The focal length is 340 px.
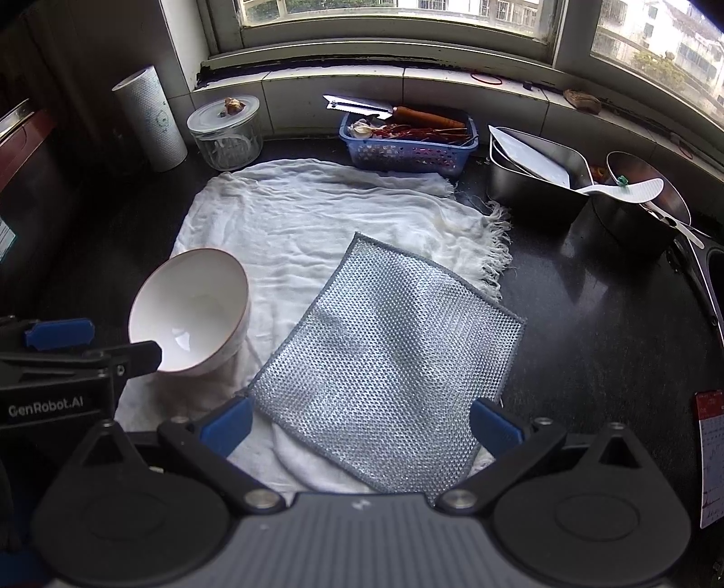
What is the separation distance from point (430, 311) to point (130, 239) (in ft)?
1.273

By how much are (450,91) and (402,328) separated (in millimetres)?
319

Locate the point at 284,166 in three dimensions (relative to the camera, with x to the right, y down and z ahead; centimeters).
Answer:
(-10.2, -19.7, 39.6)

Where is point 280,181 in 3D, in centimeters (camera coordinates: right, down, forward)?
(-10.4, -17.2, 38.9)

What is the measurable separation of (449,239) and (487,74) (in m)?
0.271

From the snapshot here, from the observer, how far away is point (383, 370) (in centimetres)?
26.4

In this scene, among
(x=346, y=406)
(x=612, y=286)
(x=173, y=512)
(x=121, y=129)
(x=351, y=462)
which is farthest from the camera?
(x=121, y=129)

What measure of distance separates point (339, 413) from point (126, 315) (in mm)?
262

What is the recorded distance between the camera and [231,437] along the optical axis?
0.106 metres

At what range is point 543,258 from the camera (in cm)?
31.7

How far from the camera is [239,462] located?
234 millimetres

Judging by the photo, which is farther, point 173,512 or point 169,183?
point 169,183

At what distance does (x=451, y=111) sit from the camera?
0.373 m

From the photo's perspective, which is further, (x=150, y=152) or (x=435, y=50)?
(x=150, y=152)

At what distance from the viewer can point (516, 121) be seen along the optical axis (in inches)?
14.18

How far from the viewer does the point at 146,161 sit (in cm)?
44.1

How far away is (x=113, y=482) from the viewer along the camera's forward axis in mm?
48

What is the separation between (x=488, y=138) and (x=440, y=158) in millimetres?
115

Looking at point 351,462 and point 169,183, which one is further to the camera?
point 169,183

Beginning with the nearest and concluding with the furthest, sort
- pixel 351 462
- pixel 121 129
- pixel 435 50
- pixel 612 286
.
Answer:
pixel 351 462, pixel 612 286, pixel 435 50, pixel 121 129

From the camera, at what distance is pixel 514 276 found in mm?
306

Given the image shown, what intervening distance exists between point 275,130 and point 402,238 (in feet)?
0.942

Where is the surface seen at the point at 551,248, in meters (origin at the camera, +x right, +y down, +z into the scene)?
(0.208, -0.077, 0.323)
